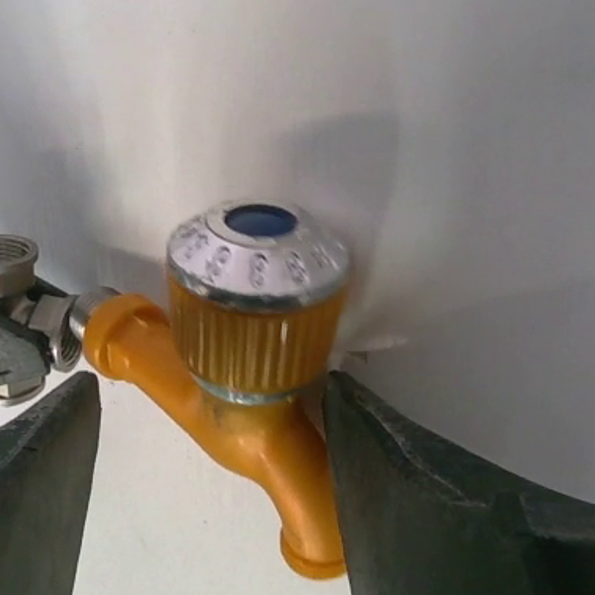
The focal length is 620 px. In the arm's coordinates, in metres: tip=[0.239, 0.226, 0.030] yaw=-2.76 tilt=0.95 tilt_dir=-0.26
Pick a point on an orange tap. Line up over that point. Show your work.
Orange tap: pixel (254, 361)
Where the gripper would land: (211, 382)
Error right in the picture ≈ 0.022 m
Error up in the picture ≈ 0.016 m
Picture right, in the arm's axes = (cos(yaw), sin(yaw)) = (cos(-2.76), sin(-2.76)) = (-0.928, -0.372)
Picture up, in the arm's axes = (-sin(yaw), cos(yaw)) = (0.372, -0.928)
Move = error right × picture right + error up × picture up = 0.022 × (-0.928, -0.372) + 0.016 × (0.372, -0.928) = (-0.014, -0.023) m
Target = tip + move = (0.239, 0.226) + (-0.014, -0.023) = (0.225, 0.203) m
Distance to move = √((-0.014)² + (-0.023)²) = 0.027 m
Already lined up (within 0.02 m)? 0.027 ≥ 0.02, so no
